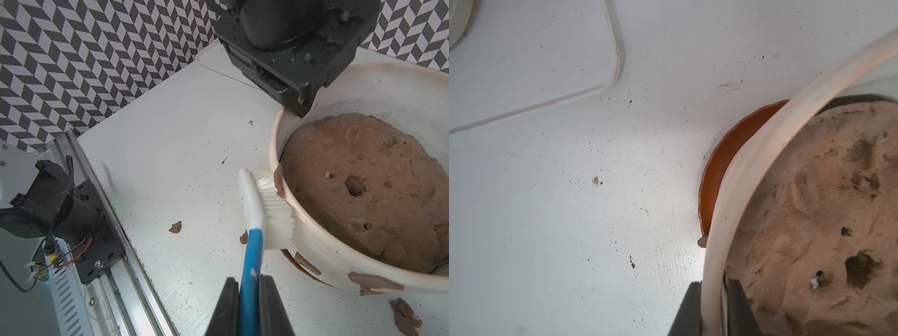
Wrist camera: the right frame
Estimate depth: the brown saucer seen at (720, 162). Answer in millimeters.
Roughly 198mm from the viewpoint.
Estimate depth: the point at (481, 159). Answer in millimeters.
Roughly 266mm from the viewpoint.
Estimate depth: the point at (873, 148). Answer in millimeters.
Roughly 84mm from the viewpoint.
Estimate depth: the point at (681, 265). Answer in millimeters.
Roughly 227mm from the viewpoint.
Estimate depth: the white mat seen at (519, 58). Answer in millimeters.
Roughly 245mm from the viewpoint.
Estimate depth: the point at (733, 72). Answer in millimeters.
Roughly 193mm from the viewpoint.
